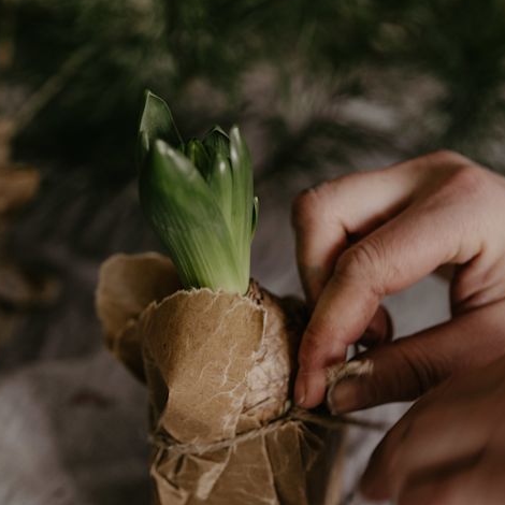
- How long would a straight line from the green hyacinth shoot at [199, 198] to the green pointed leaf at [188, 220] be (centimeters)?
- approximately 0.8 cm
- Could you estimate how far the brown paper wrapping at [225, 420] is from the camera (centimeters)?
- approximately 41.3 cm
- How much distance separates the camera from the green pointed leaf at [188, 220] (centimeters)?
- approximately 38.9 cm
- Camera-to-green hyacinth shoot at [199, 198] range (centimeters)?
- approximately 38.6 cm
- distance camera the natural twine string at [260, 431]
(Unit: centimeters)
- approximately 41.6 cm
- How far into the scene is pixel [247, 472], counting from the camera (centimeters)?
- approximately 42.1 cm
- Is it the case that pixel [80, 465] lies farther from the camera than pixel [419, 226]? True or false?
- true
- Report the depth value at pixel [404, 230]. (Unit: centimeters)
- approximately 42.8 cm
